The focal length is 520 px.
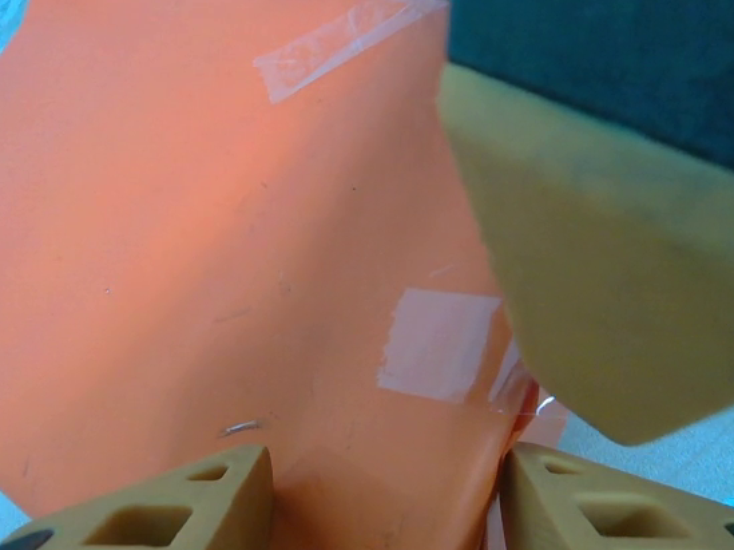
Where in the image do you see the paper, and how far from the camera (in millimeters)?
(159, 228), 126 millimeters

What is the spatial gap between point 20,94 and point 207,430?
13.5 cm

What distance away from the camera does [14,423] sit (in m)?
0.122

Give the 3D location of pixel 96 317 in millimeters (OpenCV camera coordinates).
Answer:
(-63, 10, 123)

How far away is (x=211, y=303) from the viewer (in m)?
0.112

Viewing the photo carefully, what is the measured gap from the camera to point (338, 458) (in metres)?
0.088

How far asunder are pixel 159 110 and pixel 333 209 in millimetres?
65

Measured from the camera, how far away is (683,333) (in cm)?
3.5

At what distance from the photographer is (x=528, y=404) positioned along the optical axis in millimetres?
82

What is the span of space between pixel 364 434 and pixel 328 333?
2.0 centimetres

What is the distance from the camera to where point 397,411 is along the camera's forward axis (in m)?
0.087

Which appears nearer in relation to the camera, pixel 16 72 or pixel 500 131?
pixel 500 131

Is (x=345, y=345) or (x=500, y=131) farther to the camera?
(x=345, y=345)

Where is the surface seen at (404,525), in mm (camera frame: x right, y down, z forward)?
(6, 39, 80)

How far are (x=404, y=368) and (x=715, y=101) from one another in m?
0.068

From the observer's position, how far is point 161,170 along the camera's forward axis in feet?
0.433

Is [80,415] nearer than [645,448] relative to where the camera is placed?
Yes

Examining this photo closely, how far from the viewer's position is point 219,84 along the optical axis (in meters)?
0.135
